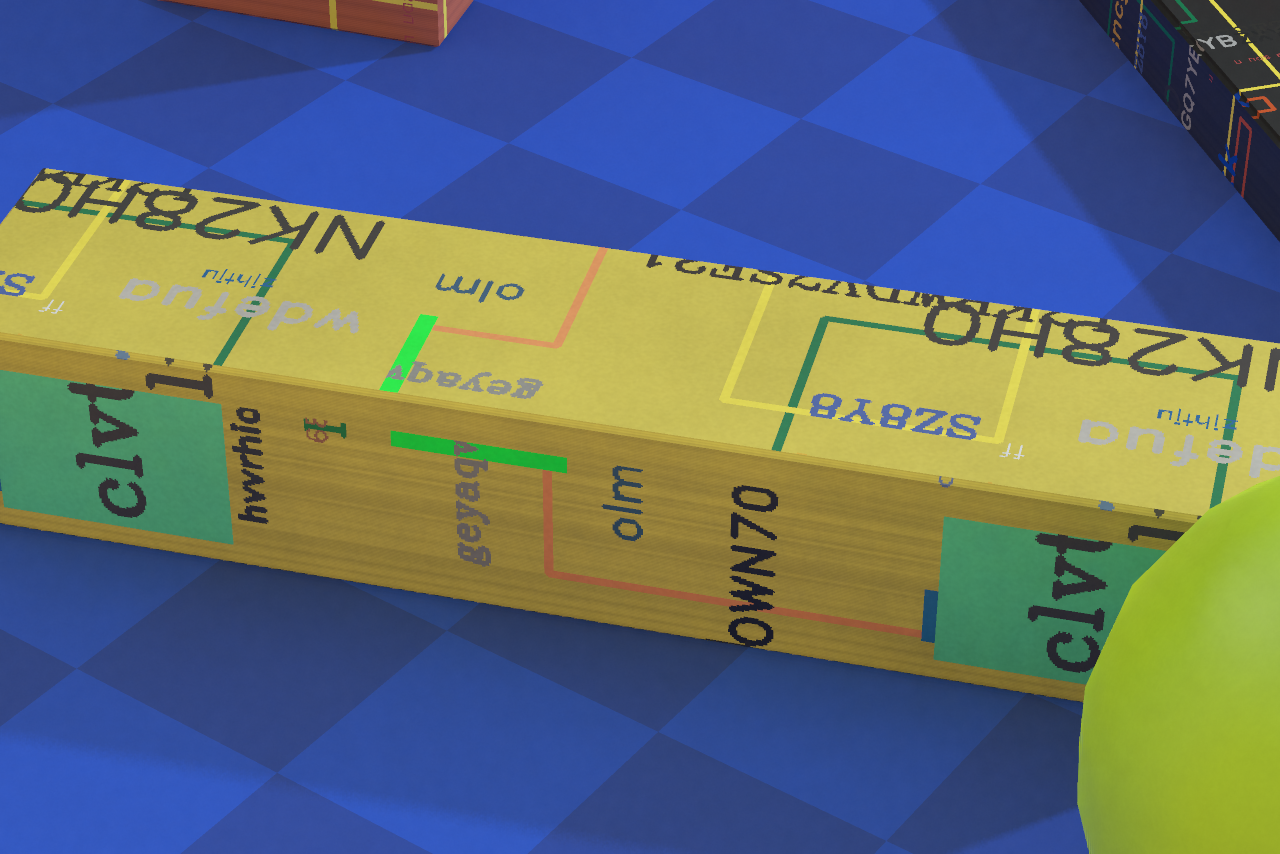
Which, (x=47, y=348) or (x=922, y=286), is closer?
(x=47, y=348)

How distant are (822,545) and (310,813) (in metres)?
0.080

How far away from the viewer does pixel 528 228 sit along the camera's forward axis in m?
0.562

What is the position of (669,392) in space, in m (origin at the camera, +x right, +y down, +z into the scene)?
(0.004, -0.005, 0.463)

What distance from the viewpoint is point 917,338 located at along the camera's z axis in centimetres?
47.4

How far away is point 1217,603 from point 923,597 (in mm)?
84

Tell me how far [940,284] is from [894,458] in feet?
0.341

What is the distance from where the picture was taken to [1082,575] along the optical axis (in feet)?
1.476

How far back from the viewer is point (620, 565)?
1.540ft

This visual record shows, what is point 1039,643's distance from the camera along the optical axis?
0.459 metres

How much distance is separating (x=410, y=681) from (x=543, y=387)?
0.150 feet

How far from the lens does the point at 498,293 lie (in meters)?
0.482

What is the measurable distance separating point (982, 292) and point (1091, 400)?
0.088 m

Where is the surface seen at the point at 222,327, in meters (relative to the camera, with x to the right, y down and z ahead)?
(-0.060, -0.014, 0.475)

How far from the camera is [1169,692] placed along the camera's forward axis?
14.91 inches

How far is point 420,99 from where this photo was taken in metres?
0.597

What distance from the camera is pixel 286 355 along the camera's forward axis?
470 millimetres

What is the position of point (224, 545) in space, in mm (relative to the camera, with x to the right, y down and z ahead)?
(-61, 17, 486)

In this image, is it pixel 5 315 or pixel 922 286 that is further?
pixel 922 286
